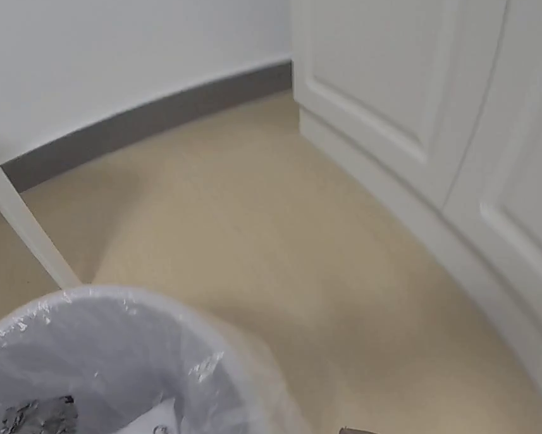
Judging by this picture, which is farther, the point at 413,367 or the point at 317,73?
the point at 317,73

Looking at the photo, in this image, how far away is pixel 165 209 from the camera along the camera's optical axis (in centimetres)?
61.0

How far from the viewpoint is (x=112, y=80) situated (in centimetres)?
67.4

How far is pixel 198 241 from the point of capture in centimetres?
54.9

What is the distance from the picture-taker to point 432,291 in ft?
1.59

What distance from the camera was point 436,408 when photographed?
0.36 m

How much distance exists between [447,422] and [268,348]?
0.25 metres

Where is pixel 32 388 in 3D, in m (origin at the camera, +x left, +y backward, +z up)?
(0.177, -0.181, -0.128)

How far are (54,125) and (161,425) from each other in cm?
71.9

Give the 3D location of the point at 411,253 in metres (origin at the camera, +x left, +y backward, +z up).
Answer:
(-0.232, -0.536, -0.053)

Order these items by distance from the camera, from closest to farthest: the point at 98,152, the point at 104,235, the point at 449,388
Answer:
the point at 449,388 → the point at 104,235 → the point at 98,152

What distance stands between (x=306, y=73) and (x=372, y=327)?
0.48m

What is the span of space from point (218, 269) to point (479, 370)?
1.343ft

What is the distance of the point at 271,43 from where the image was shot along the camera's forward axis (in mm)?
835

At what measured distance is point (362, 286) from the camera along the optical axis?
489mm

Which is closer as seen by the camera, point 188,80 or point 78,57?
point 78,57

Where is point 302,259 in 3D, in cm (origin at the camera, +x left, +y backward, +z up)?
(-5.1, -52.5, -6.5)

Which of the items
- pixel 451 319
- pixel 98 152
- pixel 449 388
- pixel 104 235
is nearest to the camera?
pixel 449 388

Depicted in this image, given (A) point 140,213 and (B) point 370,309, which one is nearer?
(B) point 370,309

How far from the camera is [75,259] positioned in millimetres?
521

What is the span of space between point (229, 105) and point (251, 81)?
8.7cm

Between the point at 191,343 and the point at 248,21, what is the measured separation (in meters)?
0.81

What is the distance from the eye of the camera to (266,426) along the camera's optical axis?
0.14 metres
